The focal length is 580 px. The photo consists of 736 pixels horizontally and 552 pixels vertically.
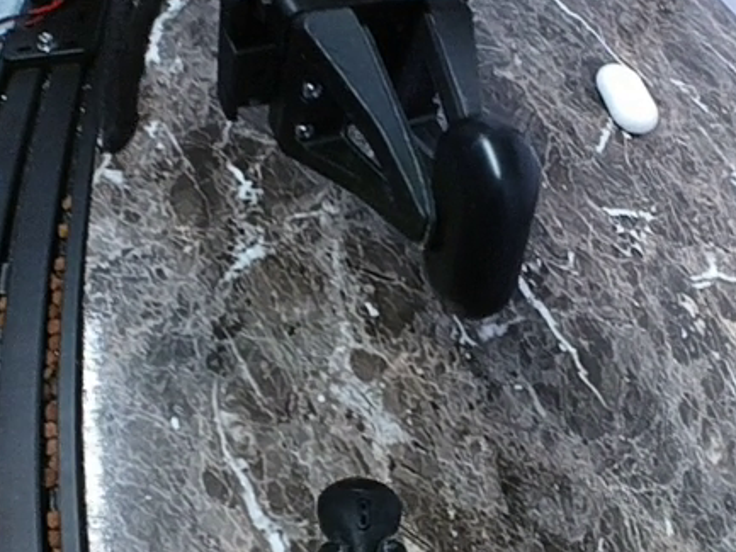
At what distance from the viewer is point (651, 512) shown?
0.790 ft

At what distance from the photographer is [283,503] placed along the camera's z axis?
0.724 ft

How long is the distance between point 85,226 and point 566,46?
0.39 meters

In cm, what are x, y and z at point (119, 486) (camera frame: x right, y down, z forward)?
(-10.0, 8.6, 21.1)

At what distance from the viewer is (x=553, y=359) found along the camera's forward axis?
0.914ft

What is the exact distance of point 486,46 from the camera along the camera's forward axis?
0.42 m

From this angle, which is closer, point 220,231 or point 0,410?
point 0,410

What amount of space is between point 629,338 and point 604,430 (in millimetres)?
58

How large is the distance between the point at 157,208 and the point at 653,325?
0.28 metres

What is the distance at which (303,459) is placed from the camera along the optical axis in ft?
0.76

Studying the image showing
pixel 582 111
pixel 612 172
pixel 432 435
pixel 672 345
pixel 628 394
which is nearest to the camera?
pixel 432 435

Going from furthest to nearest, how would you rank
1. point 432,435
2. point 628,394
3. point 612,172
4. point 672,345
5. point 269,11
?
point 612,172 > point 672,345 > point 628,394 > point 432,435 > point 269,11

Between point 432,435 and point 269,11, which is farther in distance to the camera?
point 432,435

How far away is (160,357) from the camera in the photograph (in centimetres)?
24.5

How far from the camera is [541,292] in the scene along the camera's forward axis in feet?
0.98

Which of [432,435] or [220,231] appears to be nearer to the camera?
[432,435]

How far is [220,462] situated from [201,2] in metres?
0.34

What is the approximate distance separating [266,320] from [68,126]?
0.577 ft

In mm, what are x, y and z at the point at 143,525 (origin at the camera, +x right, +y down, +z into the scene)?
(-88, 99, 205)

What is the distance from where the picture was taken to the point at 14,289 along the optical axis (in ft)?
0.81

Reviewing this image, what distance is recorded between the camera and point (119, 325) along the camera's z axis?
25.0cm

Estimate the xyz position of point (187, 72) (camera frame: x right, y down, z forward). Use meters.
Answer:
(-0.116, -0.132, 0.349)

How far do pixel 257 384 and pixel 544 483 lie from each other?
135 mm
